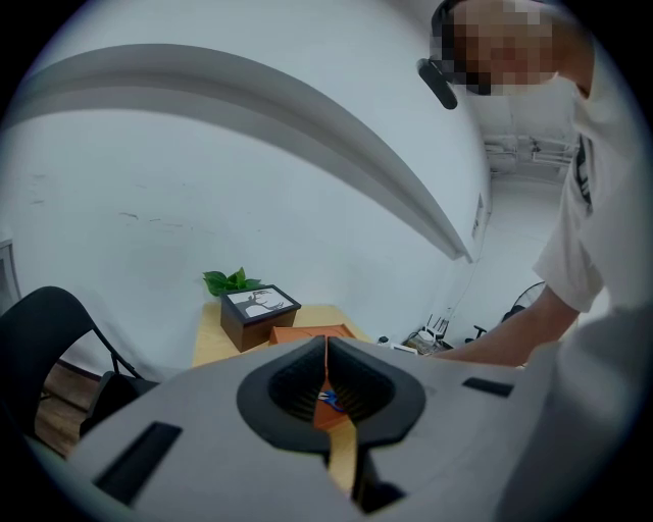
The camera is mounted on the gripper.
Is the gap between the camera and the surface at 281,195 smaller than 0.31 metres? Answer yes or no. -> No
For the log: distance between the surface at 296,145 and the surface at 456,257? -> Approximately 2.349 metres
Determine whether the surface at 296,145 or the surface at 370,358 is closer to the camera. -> The surface at 370,358
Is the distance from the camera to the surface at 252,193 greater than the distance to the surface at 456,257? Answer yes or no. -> No
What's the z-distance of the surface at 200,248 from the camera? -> Approximately 0.441 metres
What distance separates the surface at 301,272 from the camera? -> Approximately 0.670 metres
